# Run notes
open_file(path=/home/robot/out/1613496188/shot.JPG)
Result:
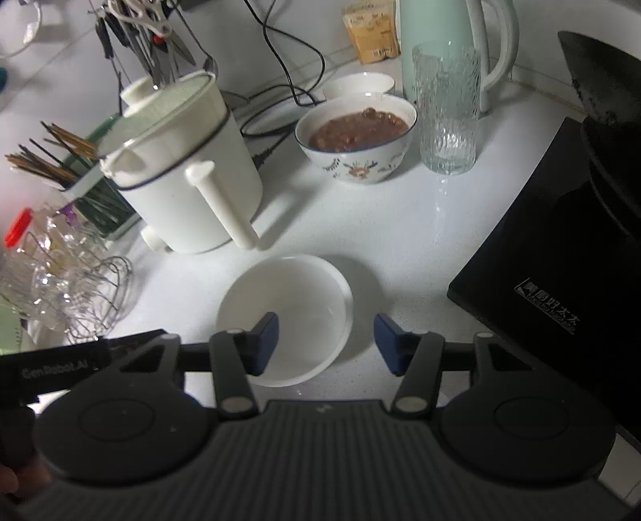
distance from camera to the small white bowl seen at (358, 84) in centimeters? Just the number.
44.9

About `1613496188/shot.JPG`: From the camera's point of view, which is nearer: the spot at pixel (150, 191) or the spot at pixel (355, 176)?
spot at pixel (150, 191)

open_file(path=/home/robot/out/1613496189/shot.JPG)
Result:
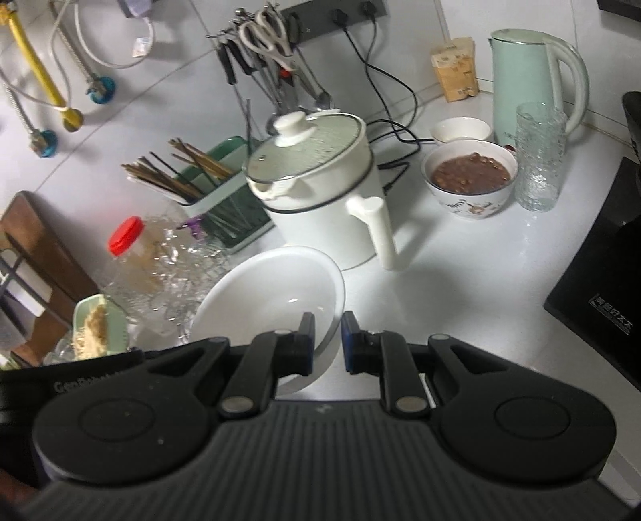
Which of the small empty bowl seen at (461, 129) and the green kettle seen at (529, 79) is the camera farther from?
small empty bowl

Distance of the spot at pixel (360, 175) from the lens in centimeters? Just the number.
35.8

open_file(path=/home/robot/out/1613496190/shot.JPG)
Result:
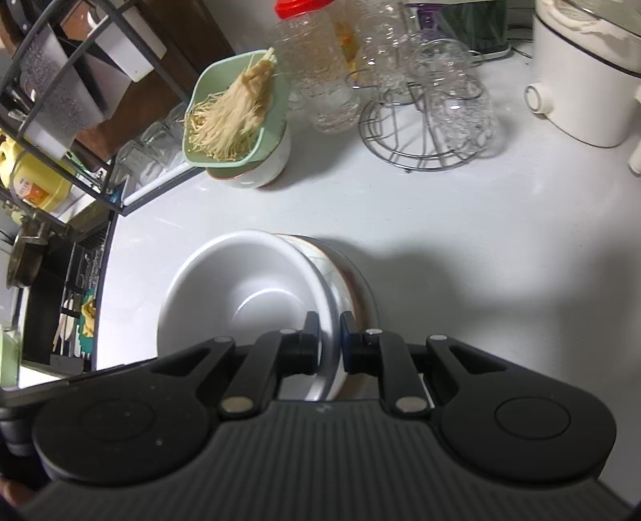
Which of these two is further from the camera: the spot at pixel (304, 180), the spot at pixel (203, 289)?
spot at pixel (304, 180)

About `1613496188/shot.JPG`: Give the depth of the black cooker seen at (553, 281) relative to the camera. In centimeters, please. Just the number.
22.0

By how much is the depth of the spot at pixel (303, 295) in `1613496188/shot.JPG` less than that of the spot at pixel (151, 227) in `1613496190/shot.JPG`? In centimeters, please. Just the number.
16.3

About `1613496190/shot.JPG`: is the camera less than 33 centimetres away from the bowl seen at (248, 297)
yes

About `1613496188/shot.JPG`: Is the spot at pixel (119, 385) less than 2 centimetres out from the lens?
no

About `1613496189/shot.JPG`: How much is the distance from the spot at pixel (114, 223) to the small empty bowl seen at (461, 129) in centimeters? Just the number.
73.4

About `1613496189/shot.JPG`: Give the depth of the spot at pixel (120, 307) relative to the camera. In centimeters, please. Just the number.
40.4

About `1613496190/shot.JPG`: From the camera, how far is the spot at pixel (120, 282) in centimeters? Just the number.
42.5

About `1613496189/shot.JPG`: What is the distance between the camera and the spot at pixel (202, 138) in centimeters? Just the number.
52.9

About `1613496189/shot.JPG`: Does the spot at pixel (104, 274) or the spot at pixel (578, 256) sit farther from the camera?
spot at pixel (104, 274)

